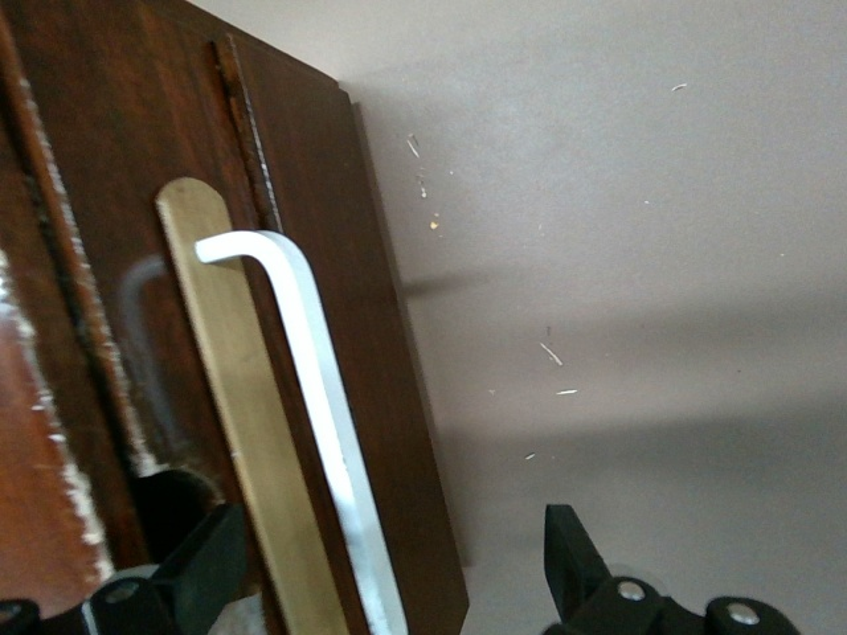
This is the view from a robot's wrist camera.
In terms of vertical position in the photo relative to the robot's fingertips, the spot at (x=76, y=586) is further down.
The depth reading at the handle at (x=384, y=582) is 17.3cm.
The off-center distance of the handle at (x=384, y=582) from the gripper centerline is 0.4cm left.
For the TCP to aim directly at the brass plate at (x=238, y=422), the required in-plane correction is 4.9cm left and 3.1cm up.
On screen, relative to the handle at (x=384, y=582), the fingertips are higher.
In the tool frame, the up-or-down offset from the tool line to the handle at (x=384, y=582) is 2.7cm down.
